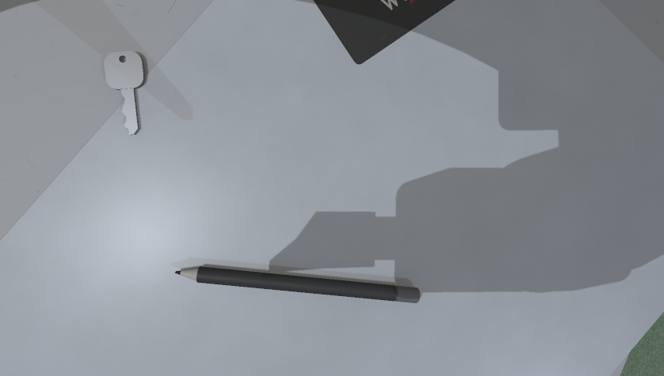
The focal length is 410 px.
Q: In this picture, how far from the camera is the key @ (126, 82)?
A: 23.2 centimeters
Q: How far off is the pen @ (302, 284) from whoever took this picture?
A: 23.5 centimeters
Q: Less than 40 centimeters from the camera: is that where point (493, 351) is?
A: yes
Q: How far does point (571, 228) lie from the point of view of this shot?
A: 25.4 centimeters
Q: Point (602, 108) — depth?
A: 25.3 centimeters
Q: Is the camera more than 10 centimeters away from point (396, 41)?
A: yes
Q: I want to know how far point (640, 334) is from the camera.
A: 25.8 centimeters
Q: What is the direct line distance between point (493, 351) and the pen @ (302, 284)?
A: 12.7 centimeters
